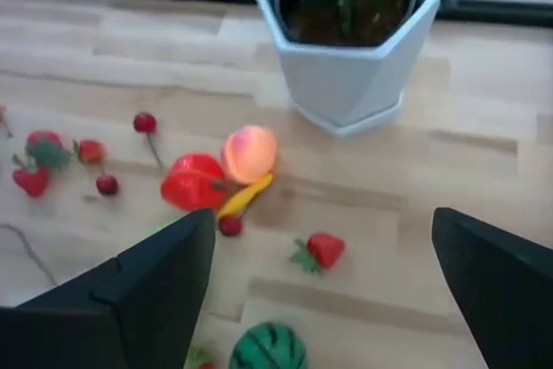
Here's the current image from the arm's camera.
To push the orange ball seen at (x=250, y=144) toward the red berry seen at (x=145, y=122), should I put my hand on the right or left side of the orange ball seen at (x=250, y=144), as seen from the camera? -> right
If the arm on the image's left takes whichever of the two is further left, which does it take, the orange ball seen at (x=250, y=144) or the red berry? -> the red berry
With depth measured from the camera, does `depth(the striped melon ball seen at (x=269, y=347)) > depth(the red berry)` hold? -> no
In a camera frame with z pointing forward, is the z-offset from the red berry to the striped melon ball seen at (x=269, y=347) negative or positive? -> negative
